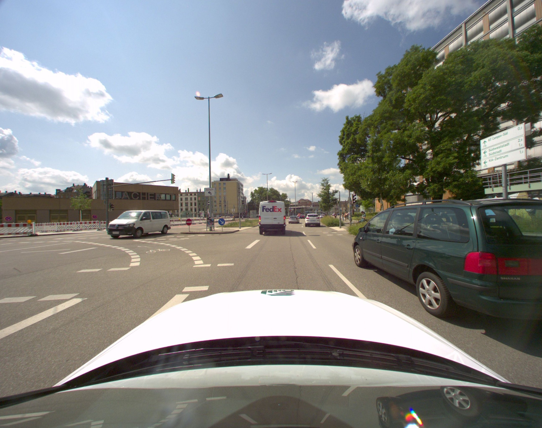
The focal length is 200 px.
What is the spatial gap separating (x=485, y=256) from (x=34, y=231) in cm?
2818

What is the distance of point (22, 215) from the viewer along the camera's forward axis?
2770cm

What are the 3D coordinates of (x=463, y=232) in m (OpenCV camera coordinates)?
(2.74, 0.28, 2.94)

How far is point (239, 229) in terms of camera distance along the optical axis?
70.7 feet

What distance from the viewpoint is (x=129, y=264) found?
6358 millimetres

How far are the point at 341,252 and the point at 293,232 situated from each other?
9421mm

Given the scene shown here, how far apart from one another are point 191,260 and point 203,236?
7.84m

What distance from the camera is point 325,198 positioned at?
29.3m

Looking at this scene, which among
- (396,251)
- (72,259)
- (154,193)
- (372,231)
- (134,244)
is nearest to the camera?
(396,251)

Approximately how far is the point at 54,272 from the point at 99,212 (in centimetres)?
3572

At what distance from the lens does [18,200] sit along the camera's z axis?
2731 centimetres

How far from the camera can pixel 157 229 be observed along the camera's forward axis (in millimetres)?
15943

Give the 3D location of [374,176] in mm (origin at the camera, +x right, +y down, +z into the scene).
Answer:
(5383, -1905, 10920)

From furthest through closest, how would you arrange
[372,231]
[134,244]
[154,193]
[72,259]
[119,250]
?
1. [154,193]
2. [134,244]
3. [119,250]
4. [72,259]
5. [372,231]

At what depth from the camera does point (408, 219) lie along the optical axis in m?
4.30

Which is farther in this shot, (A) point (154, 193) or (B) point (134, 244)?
(A) point (154, 193)

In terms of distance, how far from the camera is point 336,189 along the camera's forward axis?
29617 mm

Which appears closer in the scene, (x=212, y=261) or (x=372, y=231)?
(x=372, y=231)

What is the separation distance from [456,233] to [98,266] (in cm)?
869

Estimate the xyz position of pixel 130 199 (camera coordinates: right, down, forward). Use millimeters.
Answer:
(-25821, -2288, 36321)

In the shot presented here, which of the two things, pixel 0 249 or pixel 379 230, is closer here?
pixel 379 230

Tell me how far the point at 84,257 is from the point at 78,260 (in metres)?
0.89

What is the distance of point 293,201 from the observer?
73.9 m
